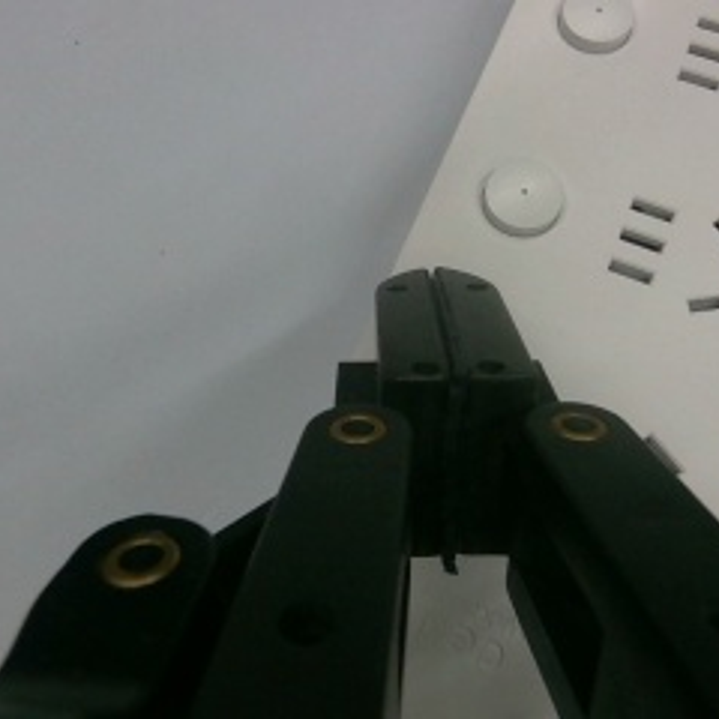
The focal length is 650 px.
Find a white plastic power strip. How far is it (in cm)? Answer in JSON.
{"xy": [630, 190], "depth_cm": 11.9}
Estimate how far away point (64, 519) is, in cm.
13.9
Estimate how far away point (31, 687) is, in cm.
4.8
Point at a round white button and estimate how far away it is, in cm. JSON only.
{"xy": [519, 187], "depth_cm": 11.9}
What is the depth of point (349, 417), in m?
0.078
